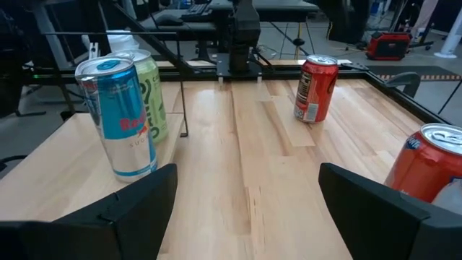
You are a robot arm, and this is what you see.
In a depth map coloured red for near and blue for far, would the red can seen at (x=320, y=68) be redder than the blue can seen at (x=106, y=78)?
no
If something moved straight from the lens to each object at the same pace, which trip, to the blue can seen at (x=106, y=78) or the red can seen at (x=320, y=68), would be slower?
the red can
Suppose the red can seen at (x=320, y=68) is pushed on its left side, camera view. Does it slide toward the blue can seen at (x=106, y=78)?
no
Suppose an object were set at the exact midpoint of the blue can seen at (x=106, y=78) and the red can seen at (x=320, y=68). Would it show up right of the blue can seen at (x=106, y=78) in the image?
yes
